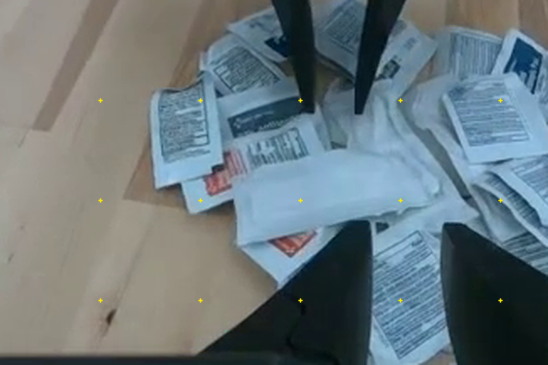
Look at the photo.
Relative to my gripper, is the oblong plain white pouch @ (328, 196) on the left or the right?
Left
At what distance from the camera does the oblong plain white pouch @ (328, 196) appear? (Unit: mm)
234 millimetres
